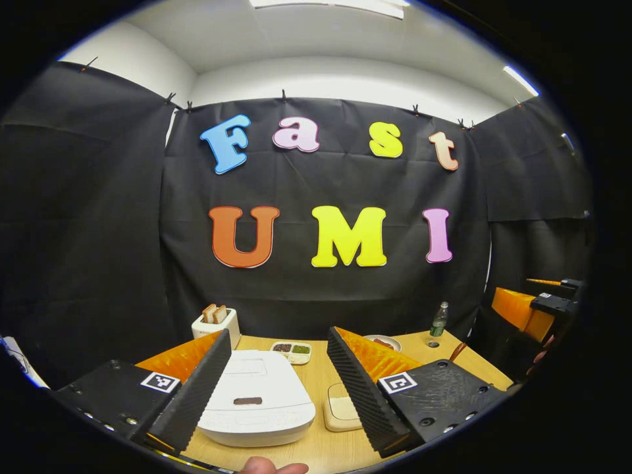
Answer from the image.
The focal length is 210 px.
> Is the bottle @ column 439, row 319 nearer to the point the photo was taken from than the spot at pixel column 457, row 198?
yes
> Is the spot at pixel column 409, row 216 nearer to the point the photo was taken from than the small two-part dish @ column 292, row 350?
no
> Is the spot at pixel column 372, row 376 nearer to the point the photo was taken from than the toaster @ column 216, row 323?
yes
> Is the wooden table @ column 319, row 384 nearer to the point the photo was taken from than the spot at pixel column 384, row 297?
yes
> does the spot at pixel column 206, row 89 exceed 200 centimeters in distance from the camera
no
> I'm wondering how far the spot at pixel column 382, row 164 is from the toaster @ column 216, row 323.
About 0.99 meters.
